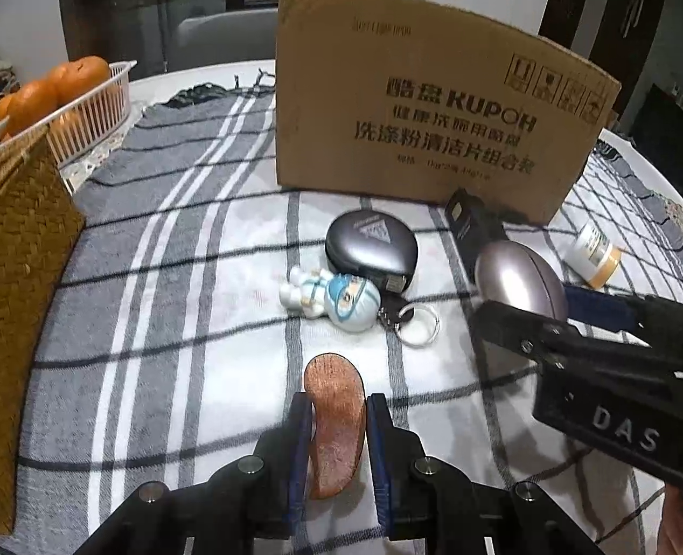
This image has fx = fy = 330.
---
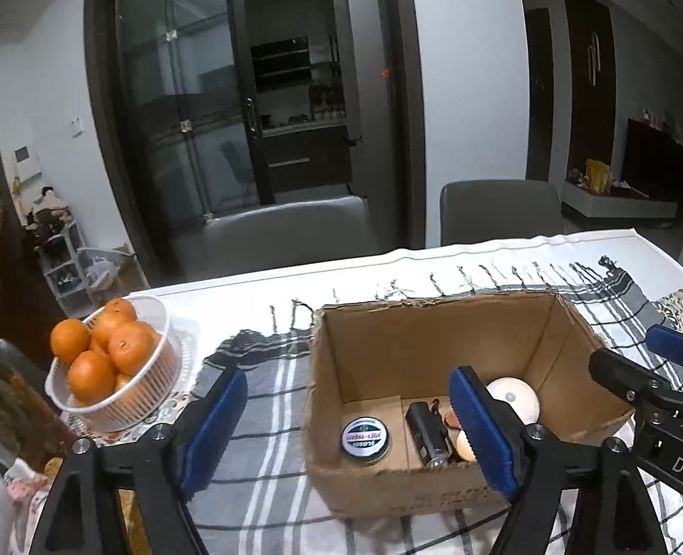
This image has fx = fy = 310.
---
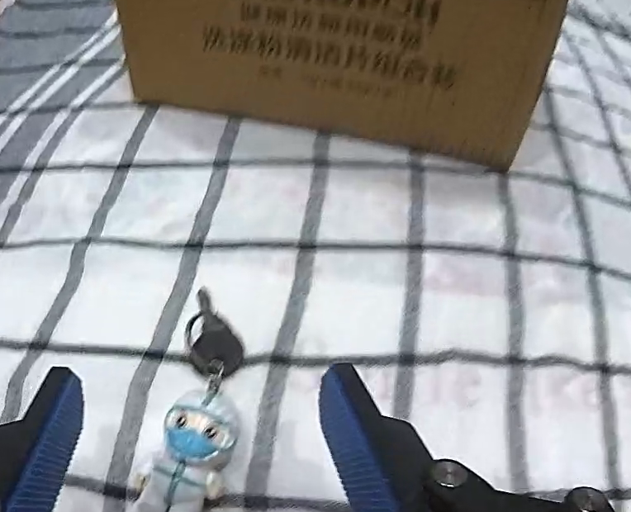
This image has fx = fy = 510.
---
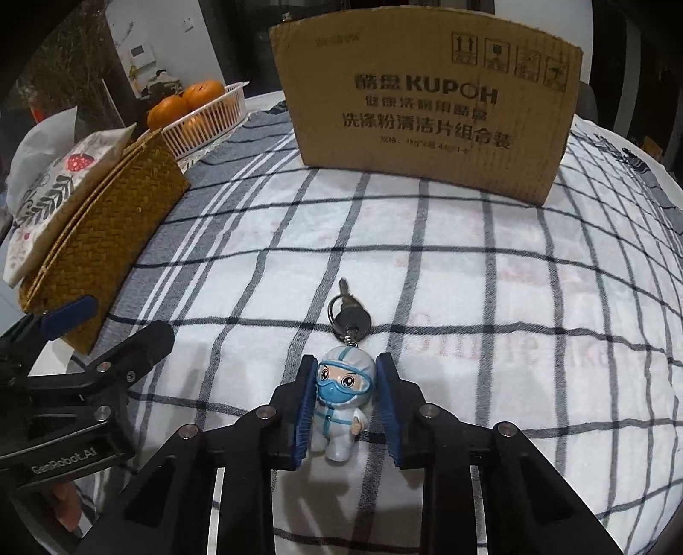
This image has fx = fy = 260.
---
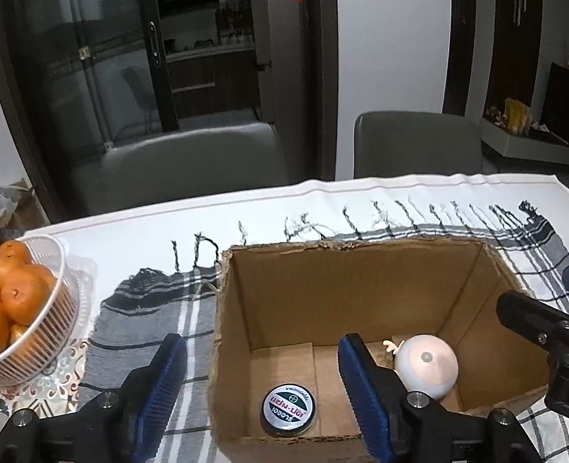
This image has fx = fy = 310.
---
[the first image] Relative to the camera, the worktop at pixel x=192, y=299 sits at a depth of 6.9 inches.
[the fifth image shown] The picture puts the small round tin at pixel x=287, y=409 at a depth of 9.2 inches.
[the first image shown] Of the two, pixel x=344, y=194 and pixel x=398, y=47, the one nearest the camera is pixel x=398, y=47.
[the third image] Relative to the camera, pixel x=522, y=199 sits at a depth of 10.6 inches.
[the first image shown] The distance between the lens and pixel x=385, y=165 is 8.6 inches.
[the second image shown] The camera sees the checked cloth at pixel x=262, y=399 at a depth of 14.0 inches.
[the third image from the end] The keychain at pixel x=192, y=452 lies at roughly 6.0 inches from the camera.
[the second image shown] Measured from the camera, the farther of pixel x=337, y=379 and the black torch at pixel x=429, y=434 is pixel x=337, y=379.
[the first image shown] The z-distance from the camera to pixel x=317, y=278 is 6.8 inches.
